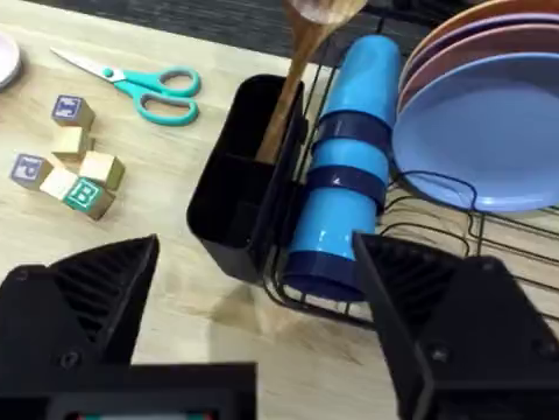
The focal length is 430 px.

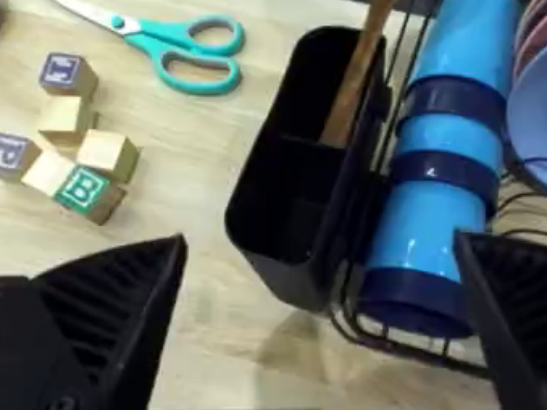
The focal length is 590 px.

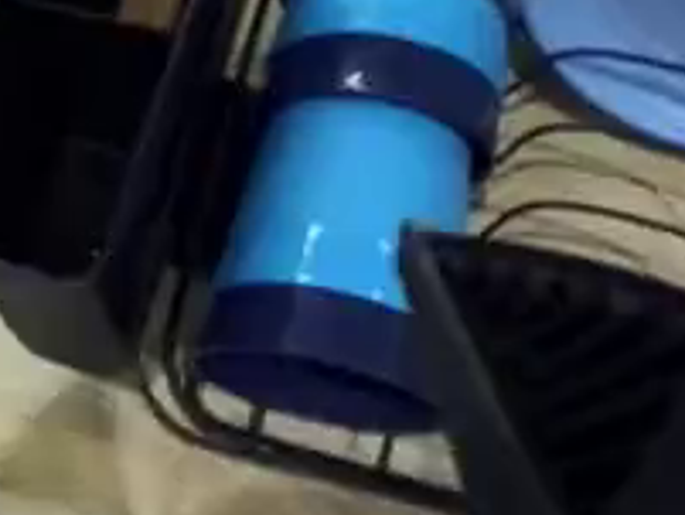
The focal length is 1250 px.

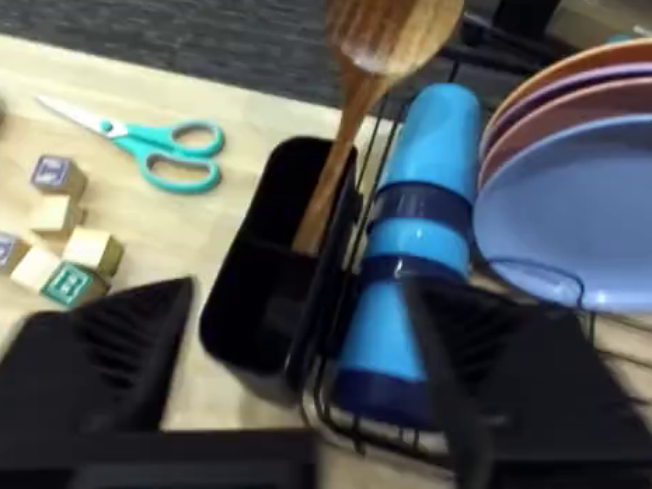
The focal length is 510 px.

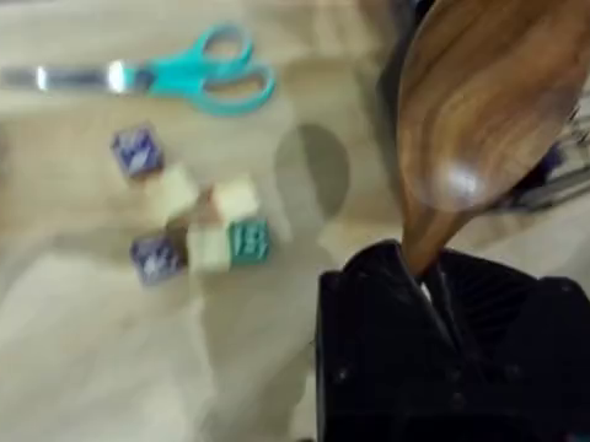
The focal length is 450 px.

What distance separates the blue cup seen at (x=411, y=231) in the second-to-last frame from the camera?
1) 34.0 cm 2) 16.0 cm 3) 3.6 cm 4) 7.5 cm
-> 1
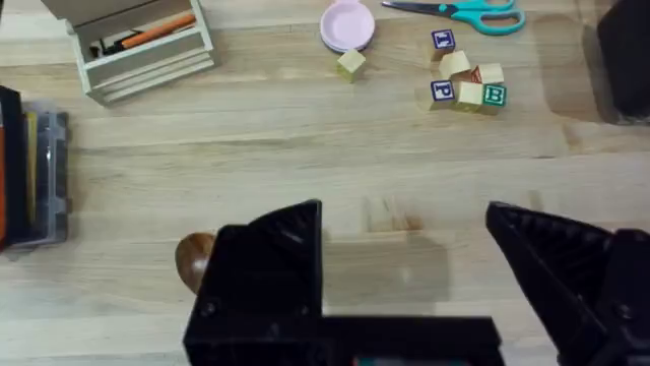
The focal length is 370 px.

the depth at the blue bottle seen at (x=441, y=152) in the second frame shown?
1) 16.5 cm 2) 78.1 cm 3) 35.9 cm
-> 3
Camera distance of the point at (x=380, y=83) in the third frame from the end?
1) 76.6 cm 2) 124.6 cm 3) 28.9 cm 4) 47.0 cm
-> 3
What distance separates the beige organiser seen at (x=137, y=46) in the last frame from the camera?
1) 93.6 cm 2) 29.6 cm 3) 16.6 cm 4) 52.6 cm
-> 4
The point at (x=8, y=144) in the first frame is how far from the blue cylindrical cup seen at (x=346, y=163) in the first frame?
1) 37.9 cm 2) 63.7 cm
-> 1
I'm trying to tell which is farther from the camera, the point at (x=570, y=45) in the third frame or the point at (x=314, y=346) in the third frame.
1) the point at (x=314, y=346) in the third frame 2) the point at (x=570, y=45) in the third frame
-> 2
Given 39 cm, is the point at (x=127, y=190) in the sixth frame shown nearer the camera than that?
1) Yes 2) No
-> 2
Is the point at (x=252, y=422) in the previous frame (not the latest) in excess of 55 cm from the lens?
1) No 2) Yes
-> 1
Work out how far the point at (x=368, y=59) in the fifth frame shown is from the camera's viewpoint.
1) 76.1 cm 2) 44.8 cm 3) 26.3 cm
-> 2
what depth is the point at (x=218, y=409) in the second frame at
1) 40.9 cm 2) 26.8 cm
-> 1
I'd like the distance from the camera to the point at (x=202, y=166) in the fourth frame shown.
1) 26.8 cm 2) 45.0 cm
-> 2
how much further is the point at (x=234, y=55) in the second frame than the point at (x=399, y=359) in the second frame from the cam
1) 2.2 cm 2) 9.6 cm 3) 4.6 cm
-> 2
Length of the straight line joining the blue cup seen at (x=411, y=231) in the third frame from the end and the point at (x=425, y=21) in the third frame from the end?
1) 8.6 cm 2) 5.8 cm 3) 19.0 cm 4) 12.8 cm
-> 4
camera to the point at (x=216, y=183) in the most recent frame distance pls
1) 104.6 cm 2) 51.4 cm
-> 2
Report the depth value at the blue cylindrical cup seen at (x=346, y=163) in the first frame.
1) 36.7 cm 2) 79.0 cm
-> 1
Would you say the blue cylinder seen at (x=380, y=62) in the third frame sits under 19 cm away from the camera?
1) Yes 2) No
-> 2
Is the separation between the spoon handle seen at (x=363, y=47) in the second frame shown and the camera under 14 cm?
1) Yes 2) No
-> 2
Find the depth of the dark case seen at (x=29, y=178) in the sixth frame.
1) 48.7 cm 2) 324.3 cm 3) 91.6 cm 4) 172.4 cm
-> 1
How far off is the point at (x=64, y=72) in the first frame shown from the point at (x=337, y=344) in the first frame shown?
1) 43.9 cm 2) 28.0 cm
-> 1
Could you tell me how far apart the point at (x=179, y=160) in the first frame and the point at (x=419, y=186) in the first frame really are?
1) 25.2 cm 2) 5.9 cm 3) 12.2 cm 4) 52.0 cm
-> 1
